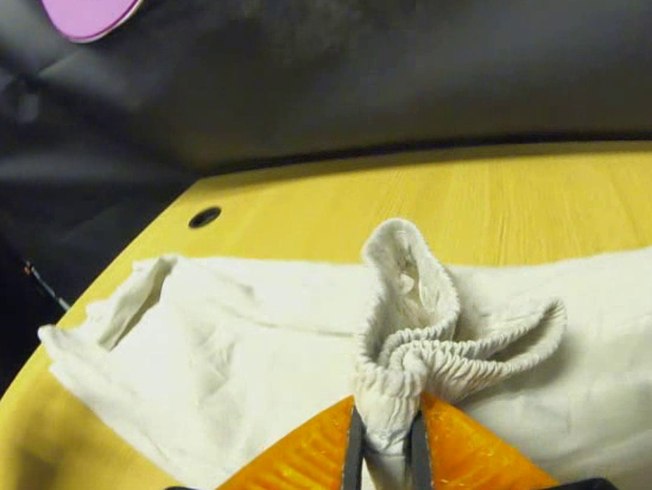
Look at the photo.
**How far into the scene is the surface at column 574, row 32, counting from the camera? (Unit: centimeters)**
It's roughly 29 centimeters from the lens.

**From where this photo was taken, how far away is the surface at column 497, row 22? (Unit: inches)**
The camera is 12 inches from the surface at column 497, row 22.

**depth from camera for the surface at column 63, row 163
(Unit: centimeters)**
Estimated at 63 centimeters.

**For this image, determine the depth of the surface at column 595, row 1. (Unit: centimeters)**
I'd say 25 centimeters.

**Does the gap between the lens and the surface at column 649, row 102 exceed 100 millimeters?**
Yes

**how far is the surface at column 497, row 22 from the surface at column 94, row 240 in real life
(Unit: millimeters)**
Estimated: 926 millimeters.

